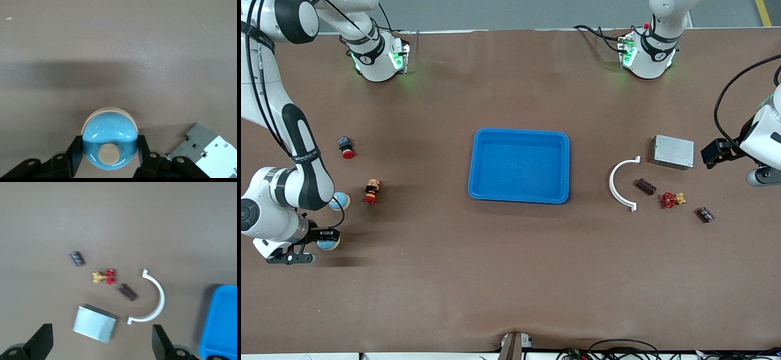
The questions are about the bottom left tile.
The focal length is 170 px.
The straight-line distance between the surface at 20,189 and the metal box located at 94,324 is 0.54 m.
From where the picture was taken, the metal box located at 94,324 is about 0.58 m away.
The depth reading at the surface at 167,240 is 0.55 m.
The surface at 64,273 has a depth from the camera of 0.61 m.
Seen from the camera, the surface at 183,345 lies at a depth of 0.59 m.
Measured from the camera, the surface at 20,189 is 0.57 m away.
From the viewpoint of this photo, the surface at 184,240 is 0.54 m away.
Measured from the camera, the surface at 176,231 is 0.54 m away.
